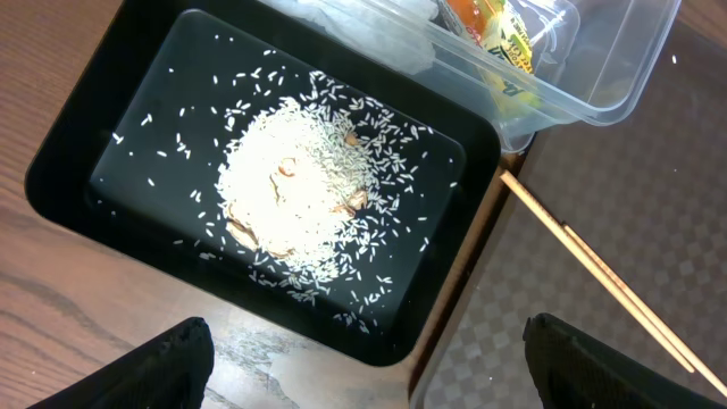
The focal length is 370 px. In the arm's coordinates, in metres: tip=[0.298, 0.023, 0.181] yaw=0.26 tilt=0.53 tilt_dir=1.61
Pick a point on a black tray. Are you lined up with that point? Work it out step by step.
Black tray: at (119, 210)
Spot straight below the gripper: (333, 262)
Gap right in the image ≈ -0.157 m
Gap up in the image ≈ 0.038 m
Image right, in the arm's axes = (cos(yaw), sin(yaw)) = (cos(0.26), sin(0.26)) = (0.966, 0.257)
Image up, in the arm's axes = (-sin(yaw), cos(yaw)) = (-0.257, 0.966)
Move = gap right × image right + gap up × image up = -0.157 × (0.966, 0.257) + 0.038 × (-0.257, 0.966) = (-0.161, -0.004) m
Target = tip + move = (0.298, 0.023) + (-0.161, -0.004) = (0.137, 0.019) m
Distance to move = √((-0.161)² + (-0.004)²) = 0.161 m
Lined up (within 0.02 m)? 0.161 ≥ 0.02, so no
